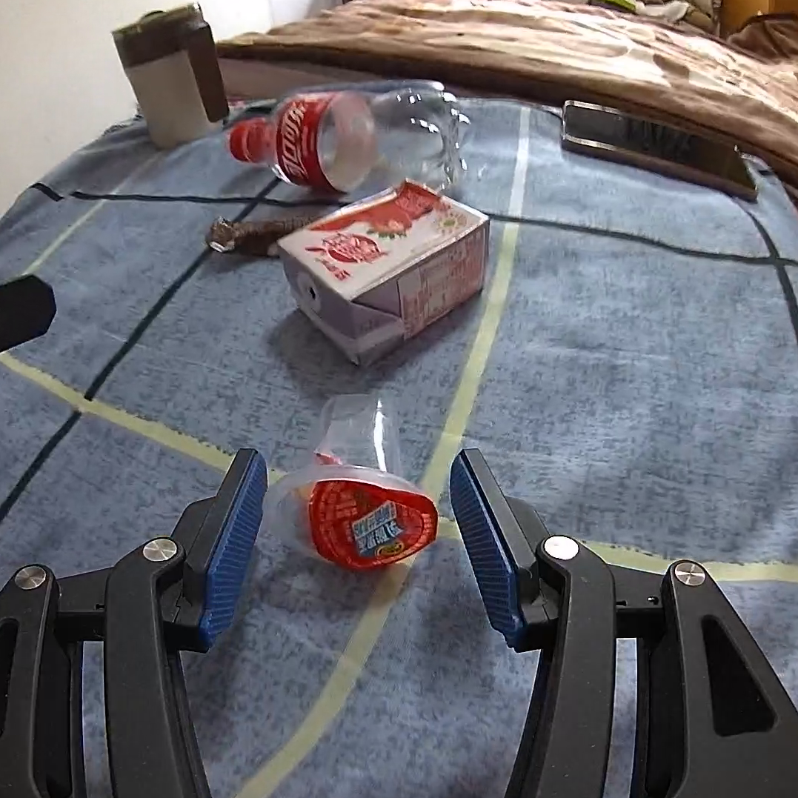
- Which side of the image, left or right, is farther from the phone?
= left
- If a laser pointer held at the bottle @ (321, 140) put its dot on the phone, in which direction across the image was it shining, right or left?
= right
